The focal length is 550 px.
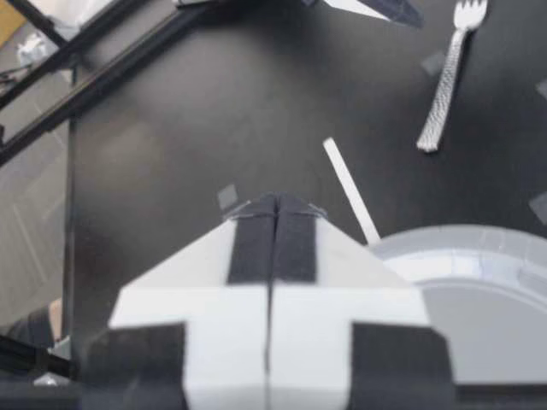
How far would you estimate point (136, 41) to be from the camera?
76.7 cm

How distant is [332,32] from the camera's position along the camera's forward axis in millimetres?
551

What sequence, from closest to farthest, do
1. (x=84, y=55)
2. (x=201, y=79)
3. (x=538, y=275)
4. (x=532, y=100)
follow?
1. (x=538, y=275)
2. (x=532, y=100)
3. (x=201, y=79)
4. (x=84, y=55)

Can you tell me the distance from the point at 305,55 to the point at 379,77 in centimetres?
10.7

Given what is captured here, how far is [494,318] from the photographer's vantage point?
31.0cm

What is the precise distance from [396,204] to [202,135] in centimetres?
26.0

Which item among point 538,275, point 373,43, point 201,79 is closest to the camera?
point 538,275

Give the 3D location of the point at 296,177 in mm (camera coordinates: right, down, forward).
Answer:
(22, -31, 469)

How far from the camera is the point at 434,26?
47.5 cm

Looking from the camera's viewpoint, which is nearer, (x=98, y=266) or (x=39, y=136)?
(x=98, y=266)

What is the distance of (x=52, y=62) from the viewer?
915mm

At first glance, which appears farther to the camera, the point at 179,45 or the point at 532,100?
the point at 179,45

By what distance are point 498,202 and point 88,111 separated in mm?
598

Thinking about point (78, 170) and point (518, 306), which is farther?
point (78, 170)

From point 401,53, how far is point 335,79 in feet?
0.211

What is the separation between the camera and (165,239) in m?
0.523

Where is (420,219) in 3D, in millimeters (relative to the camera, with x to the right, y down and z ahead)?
(104, 4, 378)

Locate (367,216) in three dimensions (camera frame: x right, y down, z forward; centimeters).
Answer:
(7.2, 0.3, 40.4)

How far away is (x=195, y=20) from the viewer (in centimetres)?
73.7

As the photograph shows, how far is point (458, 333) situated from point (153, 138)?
1.413 feet

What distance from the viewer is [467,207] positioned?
0.364 m

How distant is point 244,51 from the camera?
625 mm

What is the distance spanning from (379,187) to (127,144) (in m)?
0.361
